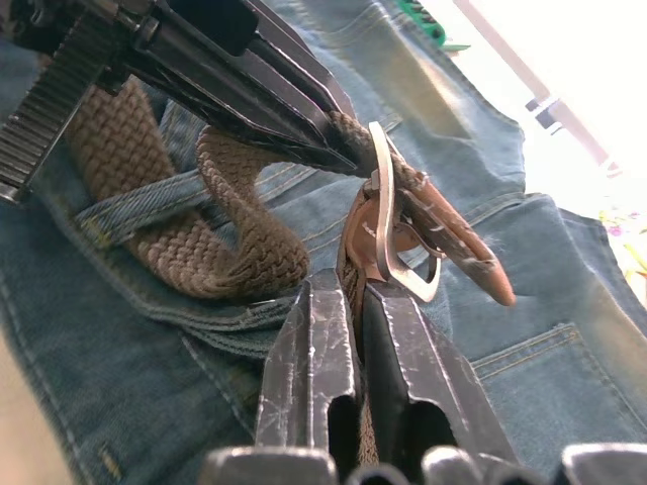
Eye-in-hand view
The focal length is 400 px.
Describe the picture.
Two dark, scuffed grippers are at a brown braided belt with a metal buckle, which is threaded through a loop on a pair of blue jeans.

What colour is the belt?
The belt is brown.

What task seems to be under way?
The grippers seem to be fastening or unfastening a belt on a pair of jeans.

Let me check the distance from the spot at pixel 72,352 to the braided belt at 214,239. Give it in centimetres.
5.3

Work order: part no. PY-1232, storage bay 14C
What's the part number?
PY-1232

